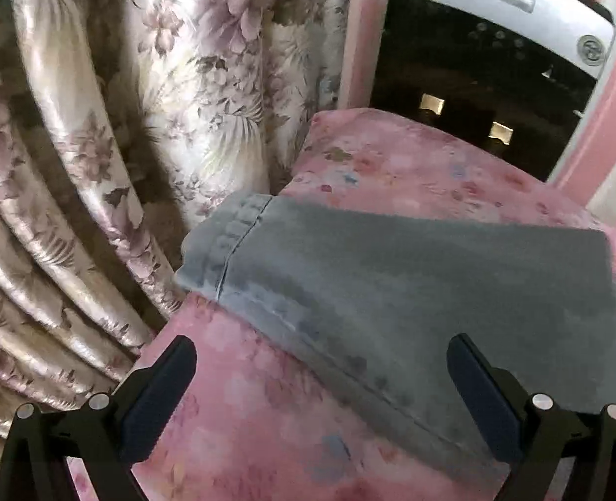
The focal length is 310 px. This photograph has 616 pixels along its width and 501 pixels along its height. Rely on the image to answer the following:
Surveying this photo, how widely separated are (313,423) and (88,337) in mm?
296

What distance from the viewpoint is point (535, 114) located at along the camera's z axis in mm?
358

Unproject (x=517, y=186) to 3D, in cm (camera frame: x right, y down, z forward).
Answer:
(25.6, -8.0, 30.5)

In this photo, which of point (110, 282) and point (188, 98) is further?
point (110, 282)

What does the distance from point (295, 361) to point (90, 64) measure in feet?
0.880

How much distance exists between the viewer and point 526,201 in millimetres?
288

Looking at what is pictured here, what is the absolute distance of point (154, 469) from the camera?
12.5 cm

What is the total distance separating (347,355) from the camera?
16.7 cm

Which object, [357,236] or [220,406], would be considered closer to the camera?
[220,406]

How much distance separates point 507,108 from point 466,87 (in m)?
0.080

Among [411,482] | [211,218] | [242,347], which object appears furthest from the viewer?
[211,218]

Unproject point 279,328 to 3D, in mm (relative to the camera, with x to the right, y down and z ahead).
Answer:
(-17, 47, 178)

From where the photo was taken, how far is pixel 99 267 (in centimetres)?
29.2

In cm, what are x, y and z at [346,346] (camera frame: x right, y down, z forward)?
(2.2, 5.6, 17.1)

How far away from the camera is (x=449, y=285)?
195mm

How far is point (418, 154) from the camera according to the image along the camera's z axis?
12.54 inches

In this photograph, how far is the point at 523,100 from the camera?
13.81 inches

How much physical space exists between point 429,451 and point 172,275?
336mm

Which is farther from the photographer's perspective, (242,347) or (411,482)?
(242,347)

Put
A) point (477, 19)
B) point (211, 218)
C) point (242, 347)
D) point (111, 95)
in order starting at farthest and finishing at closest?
point (477, 19) > point (111, 95) > point (211, 218) > point (242, 347)

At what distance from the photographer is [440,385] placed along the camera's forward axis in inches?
6.02

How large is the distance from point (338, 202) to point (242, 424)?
0.189 m

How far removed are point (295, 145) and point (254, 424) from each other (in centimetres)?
45.6
